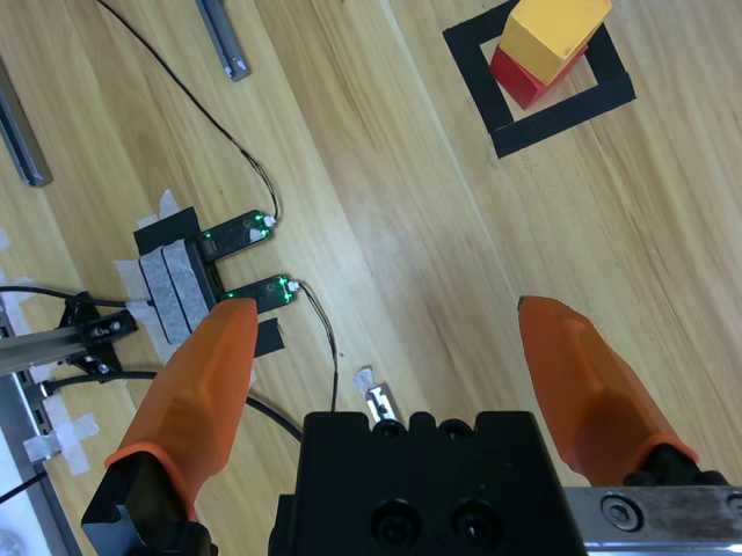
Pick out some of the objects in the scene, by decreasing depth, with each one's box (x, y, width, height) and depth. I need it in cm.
- black metal bracket: [59, 292, 79, 82], 35.6 cm
- green-lit black circuit board: [197, 211, 75, 51], 35.0 cm
- green-lit black circuit board: [220, 275, 76, 39], 35.0 cm
- small metal connector: [354, 366, 45, 57], 34.8 cm
- red block: [490, 45, 97, 64], 30.2 cm
- yellow block: [500, 0, 111, 85], 24.7 cm

